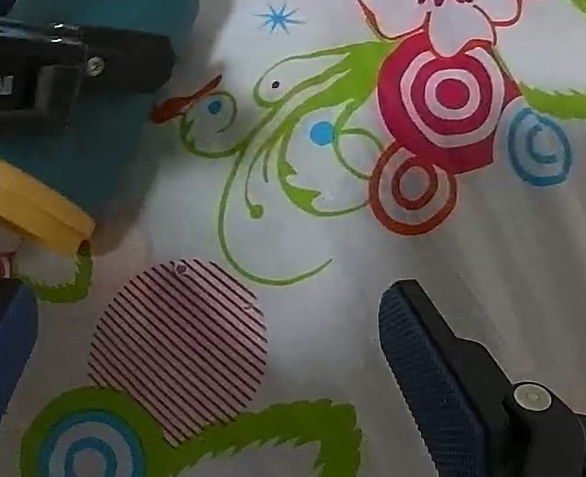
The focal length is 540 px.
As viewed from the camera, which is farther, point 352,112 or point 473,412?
point 352,112

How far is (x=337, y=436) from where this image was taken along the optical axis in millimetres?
146

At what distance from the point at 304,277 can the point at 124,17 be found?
9.6 cm

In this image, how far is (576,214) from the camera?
0.15 meters

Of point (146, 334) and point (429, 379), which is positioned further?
point (146, 334)

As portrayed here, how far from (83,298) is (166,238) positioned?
0.118ft

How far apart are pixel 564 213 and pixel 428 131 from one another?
0.172 feet

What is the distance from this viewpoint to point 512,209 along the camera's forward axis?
6.14 inches

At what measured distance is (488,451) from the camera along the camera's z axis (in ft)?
0.24

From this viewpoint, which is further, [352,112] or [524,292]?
[352,112]

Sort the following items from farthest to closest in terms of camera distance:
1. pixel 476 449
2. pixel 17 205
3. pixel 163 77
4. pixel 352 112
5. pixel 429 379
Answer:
pixel 352 112
pixel 163 77
pixel 17 205
pixel 429 379
pixel 476 449

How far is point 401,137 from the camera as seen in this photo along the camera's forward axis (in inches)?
6.66

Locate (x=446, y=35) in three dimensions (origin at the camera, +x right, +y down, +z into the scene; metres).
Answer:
(0.057, -0.070, 0.177)

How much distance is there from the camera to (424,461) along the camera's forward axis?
140 millimetres

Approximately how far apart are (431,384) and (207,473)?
0.08m

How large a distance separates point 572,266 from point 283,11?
139 mm

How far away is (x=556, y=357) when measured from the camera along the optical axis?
0.14 meters

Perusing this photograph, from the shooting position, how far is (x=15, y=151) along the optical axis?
128 millimetres

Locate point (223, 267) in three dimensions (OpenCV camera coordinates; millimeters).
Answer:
(-21, 9, 167)

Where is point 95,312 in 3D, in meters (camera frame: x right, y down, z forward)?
(-0.065, 0.026, 0.169)

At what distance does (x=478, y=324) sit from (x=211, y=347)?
0.259 feet

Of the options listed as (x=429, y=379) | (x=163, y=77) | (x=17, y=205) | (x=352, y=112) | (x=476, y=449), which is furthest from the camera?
(x=352, y=112)

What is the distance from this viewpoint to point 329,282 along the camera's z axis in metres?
0.16
